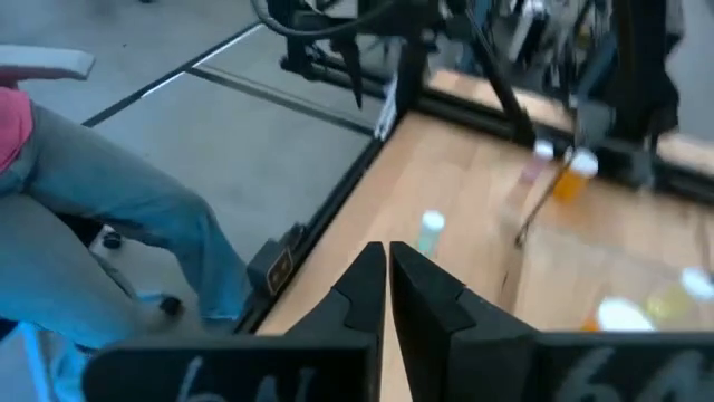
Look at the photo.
1. What is the distance between the camera and the point at (664, 236)? Give it in m. Number only.
0.520
2. From the camera's point of view, is the point at (254, 195) or the point at (491, 97) farther away?
point at (254, 195)
3. Is the point at (193, 72) farther from the camera than the point at (311, 317), or is it the other way around?
point at (193, 72)
4. Quick sanity check: the point at (234, 60) more than 6 metres out from the camera?
No
5. Between the point at (664, 236) and the point at (193, 72), how far is it? Give it in m. Number only.
2.449
6. I want to know how far the point at (686, 256) is from the camera. Give it in m. Number only.
0.497
7. How far is it from the point at (311, 317) over to the point at (234, 60)? Give it in m. Number only.
2.642
8. Find the distance between the point at (686, 256) and the point at (254, 195). Give it in m. Number only.
1.430
